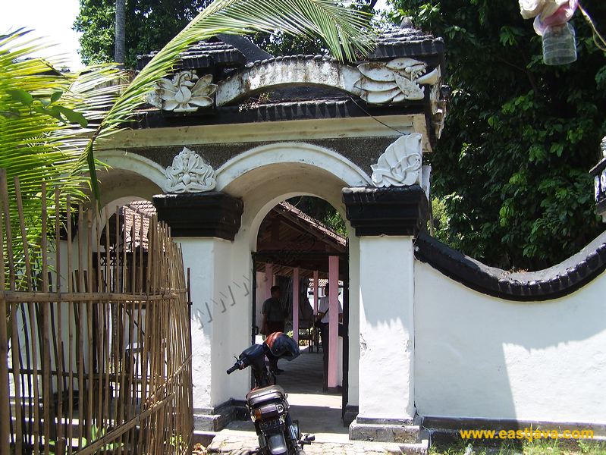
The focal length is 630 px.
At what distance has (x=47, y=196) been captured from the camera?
3.70m

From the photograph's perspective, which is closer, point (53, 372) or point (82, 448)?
point (82, 448)

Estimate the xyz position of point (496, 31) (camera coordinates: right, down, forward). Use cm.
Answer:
(353, -358, 1146)

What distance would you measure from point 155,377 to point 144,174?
11.1ft

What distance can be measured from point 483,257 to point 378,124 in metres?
7.13

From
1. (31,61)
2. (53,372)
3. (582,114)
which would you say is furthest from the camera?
(582,114)

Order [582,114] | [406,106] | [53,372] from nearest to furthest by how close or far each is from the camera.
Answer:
[53,372] < [406,106] < [582,114]

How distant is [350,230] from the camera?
720cm

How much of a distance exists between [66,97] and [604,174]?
574 cm

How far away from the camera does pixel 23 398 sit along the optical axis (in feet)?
9.52

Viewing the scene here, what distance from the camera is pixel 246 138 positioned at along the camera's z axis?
21.8 feet

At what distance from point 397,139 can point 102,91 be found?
3.05m

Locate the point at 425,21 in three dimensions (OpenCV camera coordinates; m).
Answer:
(2.25, -3.78, 11.52)

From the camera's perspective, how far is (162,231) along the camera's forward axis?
4254 millimetres

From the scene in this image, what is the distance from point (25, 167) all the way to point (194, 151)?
3.51 metres

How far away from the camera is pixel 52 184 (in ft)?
12.2

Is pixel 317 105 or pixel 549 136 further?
pixel 549 136

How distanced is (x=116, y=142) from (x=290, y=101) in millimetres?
2001

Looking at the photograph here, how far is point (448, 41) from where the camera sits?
11.1 m

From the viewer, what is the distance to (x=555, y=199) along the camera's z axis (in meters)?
10.4

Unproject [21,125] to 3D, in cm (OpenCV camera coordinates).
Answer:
(-144, -52, 321)

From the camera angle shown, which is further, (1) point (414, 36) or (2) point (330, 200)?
(2) point (330, 200)

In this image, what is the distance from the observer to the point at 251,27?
4395 mm
